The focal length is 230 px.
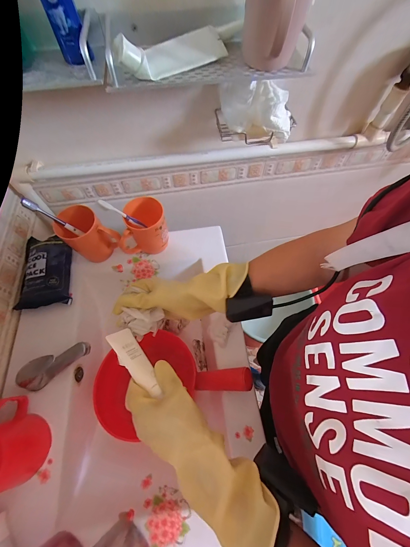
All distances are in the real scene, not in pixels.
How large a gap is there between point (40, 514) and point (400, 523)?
1.530ft

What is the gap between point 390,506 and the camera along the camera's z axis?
0.469ft

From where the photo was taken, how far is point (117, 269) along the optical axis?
0.535 m

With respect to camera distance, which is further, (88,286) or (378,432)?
(88,286)

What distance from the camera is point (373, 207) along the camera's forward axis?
0.796ft

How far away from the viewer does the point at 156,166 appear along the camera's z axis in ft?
1.717

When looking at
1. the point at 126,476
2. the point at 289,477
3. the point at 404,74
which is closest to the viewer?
the point at 289,477

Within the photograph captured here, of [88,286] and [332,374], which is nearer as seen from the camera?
[332,374]

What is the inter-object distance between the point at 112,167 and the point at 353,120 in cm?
57.6

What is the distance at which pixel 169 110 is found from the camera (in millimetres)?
451

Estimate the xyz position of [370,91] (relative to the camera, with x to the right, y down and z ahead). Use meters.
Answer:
(0.351, -0.387, 0.483)

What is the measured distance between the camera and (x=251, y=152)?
20.65 inches

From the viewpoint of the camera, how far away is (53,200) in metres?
0.587

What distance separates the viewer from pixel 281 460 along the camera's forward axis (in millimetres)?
272

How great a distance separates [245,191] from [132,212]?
0.343 metres

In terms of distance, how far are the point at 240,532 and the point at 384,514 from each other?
0.146m

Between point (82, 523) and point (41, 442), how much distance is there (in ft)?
0.439

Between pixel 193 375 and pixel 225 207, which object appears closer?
pixel 193 375

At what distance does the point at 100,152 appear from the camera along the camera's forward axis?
1.650 ft

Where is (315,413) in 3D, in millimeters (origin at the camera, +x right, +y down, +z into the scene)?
(109, 139, 225)

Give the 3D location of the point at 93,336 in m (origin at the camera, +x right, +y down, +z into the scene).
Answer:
(-0.261, 0.147, 0.531)

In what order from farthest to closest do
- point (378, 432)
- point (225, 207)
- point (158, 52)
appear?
point (225, 207)
point (158, 52)
point (378, 432)

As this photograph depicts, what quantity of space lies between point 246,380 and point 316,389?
0.156 m
